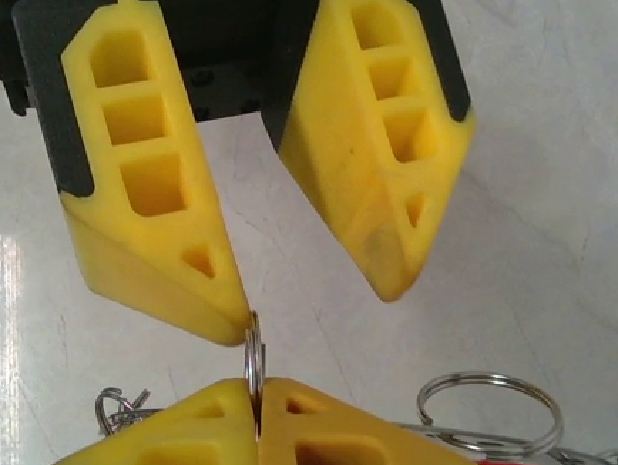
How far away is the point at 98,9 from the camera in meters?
0.096

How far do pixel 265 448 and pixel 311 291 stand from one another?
0.302m

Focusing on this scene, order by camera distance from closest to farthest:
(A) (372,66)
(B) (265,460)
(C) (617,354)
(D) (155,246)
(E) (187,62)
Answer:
(B) (265,460), (D) (155,246), (A) (372,66), (E) (187,62), (C) (617,354)

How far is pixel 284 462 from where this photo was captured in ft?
0.220

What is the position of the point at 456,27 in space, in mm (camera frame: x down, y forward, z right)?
(-167, 461, 119)

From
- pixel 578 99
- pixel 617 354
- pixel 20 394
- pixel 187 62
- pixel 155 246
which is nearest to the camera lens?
pixel 155 246

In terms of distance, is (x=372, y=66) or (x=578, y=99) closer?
(x=372, y=66)

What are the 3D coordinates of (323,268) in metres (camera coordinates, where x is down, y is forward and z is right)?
(0.024, 0.378, 0.009)

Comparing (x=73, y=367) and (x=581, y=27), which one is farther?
(x=581, y=27)

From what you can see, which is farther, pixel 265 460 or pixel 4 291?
pixel 4 291

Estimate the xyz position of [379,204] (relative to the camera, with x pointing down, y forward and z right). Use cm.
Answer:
(-0.6, 11.3, 1.4)

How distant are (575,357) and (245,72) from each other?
0.317 m

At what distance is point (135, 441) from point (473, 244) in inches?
13.89

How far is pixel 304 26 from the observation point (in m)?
0.126

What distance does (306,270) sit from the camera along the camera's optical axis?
0.376 metres

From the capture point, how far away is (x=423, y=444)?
7.2 cm

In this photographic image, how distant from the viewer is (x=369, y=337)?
0.366m

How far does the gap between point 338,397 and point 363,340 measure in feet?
0.128

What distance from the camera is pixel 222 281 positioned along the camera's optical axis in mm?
95

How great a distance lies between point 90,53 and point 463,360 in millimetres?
327

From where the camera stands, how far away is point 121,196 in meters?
0.090

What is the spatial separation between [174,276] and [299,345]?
0.900ft

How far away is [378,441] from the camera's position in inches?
2.87
